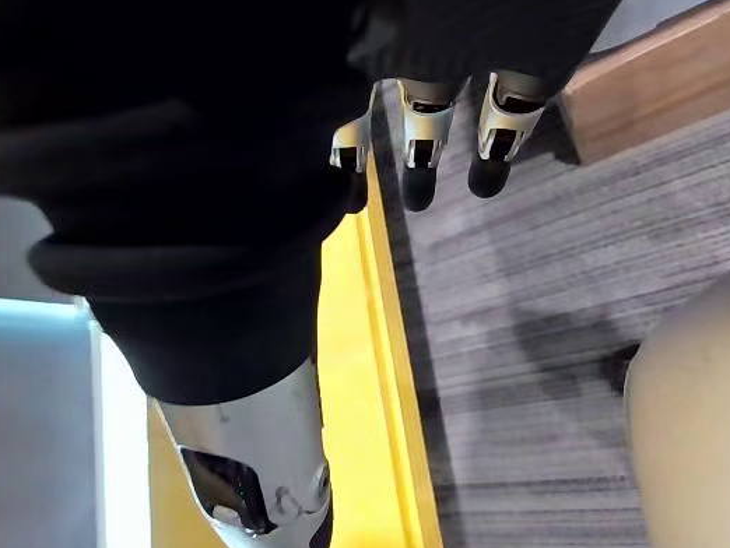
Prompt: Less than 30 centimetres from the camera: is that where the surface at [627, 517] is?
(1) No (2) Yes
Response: 1

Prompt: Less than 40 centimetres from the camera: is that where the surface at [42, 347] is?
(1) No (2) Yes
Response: 1

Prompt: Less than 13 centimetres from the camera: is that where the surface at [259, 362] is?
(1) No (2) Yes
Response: 2

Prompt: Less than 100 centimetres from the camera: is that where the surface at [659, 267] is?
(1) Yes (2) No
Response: 1

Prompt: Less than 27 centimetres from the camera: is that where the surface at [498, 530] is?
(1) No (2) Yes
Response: 1

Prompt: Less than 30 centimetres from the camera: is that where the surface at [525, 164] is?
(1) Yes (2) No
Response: 2

